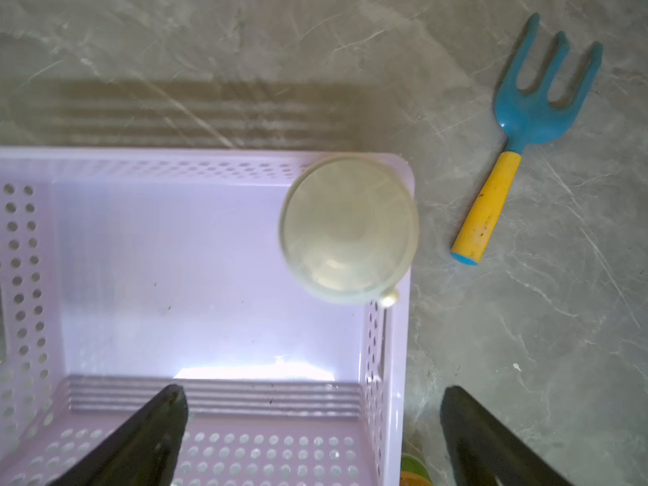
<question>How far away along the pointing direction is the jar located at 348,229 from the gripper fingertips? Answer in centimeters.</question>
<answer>5.2</answer>
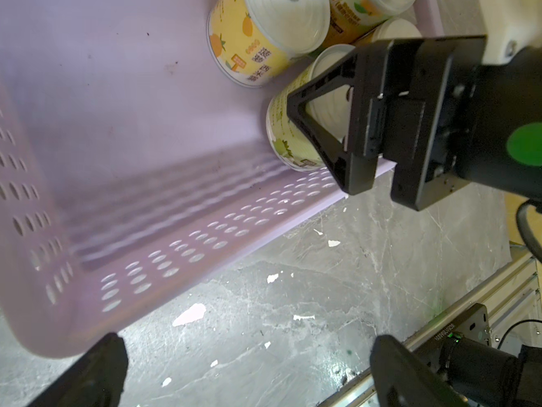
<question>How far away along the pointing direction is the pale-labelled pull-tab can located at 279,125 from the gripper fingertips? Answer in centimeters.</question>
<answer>15.9</answer>
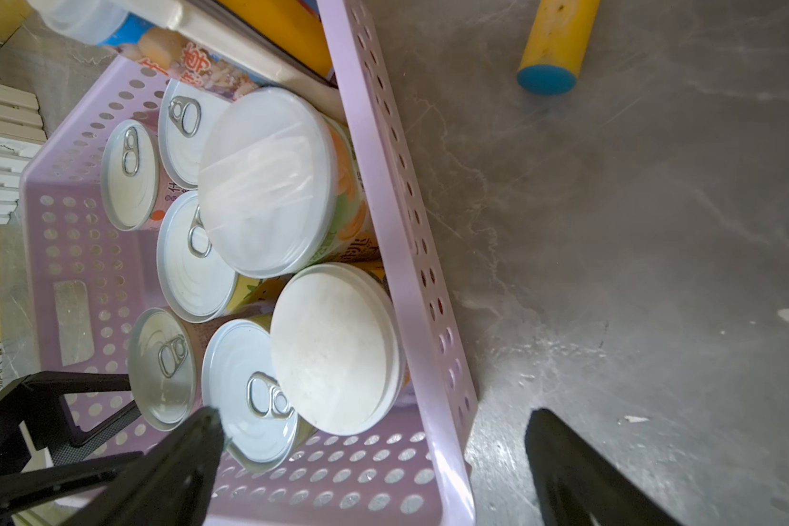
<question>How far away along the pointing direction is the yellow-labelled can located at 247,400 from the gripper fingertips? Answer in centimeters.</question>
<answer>5.9</answer>
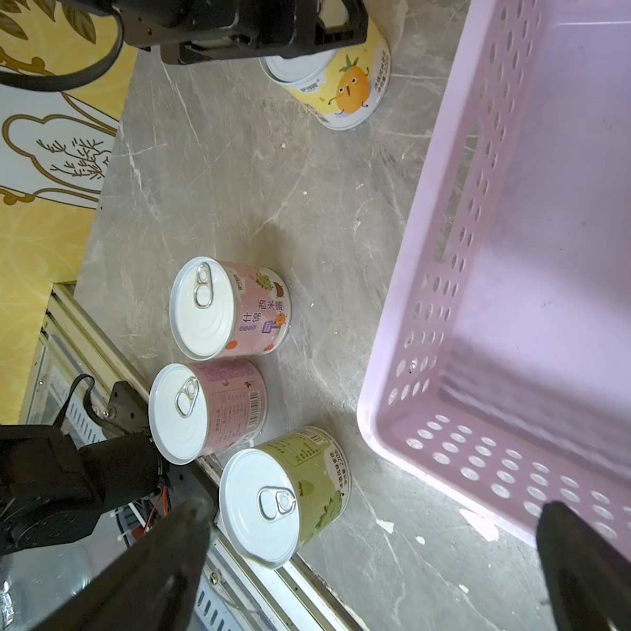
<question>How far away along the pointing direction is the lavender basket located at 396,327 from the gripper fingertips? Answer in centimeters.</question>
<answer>9.3</answer>
